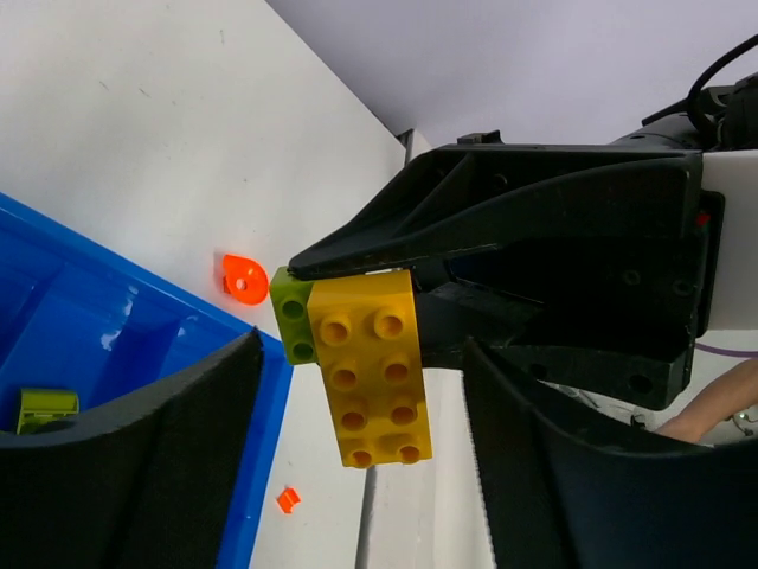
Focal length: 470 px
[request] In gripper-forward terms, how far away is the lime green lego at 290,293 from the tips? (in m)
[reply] Roughly 0.014 m.
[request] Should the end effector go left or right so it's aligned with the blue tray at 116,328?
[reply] Left, that's it.
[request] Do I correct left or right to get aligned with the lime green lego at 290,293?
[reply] Left for the lime green lego at 290,293.
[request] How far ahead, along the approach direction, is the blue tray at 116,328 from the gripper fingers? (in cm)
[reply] Still 11.6 cm.
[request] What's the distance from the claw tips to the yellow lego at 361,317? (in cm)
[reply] Approximately 1.6 cm.
